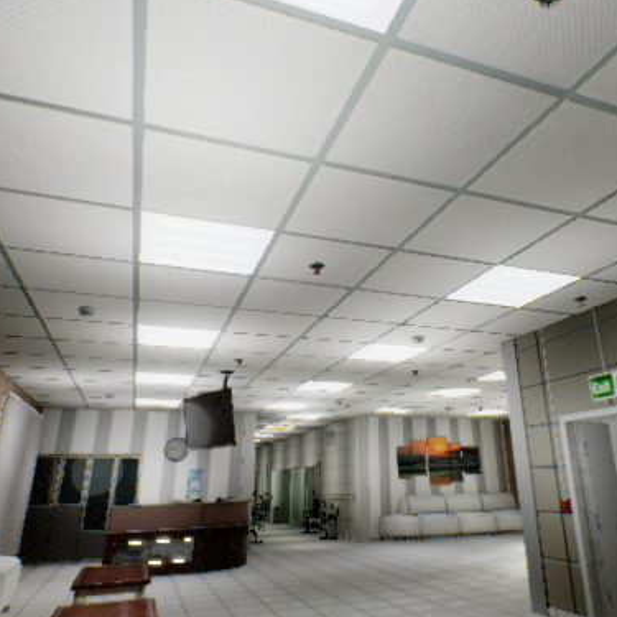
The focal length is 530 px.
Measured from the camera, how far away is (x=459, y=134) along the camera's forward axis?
2.81m

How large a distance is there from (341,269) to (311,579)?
6.45 m

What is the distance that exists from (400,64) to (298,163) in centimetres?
98

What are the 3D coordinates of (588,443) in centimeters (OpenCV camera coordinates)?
(330, 157, 595)

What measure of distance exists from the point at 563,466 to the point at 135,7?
6.11 metres

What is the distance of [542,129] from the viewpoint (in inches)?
108

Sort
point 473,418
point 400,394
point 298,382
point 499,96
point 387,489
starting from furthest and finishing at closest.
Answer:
point 473,418
point 387,489
point 400,394
point 298,382
point 499,96

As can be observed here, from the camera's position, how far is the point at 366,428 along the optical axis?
1534cm

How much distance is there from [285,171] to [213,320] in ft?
11.0

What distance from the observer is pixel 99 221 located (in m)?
3.97

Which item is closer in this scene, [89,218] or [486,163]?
[486,163]

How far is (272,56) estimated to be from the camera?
2351mm

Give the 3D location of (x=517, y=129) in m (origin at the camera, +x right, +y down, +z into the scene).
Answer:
(1.16, -1.00, 2.75)

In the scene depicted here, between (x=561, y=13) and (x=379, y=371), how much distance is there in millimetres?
7501

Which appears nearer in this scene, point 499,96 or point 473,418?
point 499,96

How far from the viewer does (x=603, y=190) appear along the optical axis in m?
3.31

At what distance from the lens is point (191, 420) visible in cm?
919

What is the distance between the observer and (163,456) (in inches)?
541

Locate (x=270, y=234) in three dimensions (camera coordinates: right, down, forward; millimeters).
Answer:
(-273, -584, 4100)

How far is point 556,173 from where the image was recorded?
315cm

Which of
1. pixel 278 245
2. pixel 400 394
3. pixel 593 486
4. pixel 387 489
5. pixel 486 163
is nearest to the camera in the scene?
pixel 486 163

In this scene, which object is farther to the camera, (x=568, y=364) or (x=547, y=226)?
(x=568, y=364)

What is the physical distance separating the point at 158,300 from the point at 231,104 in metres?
3.36
